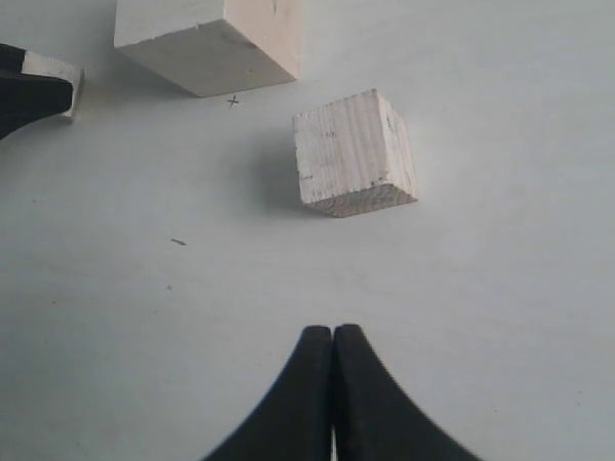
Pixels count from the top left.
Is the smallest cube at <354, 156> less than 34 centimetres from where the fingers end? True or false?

true

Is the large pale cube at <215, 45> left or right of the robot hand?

left

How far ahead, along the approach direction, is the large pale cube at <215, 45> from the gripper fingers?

20.7 centimetres

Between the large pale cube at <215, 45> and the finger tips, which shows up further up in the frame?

the large pale cube at <215, 45>

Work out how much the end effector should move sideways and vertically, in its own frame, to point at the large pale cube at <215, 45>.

left 6.2 centimetres / up 6.8 centimetres

